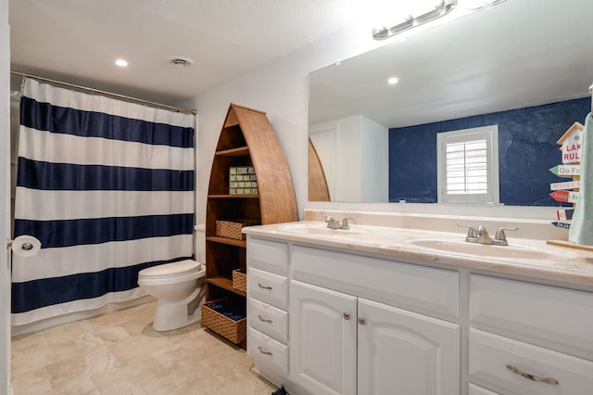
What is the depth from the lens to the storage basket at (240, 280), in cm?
202.9
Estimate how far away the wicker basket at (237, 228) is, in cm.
229.5
